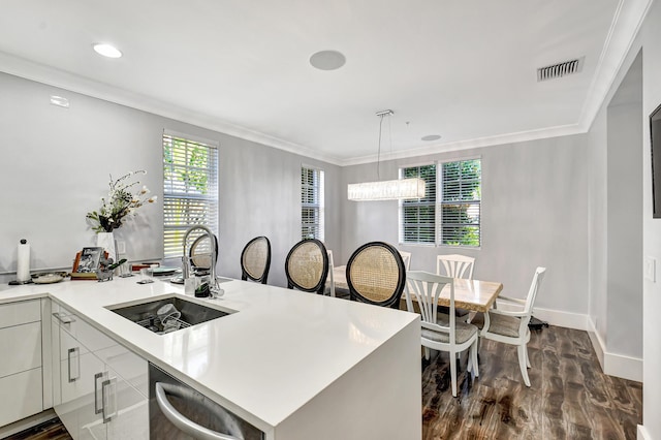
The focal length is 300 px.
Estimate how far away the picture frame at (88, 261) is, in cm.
245.5
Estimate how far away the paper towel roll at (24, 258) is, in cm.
227.3
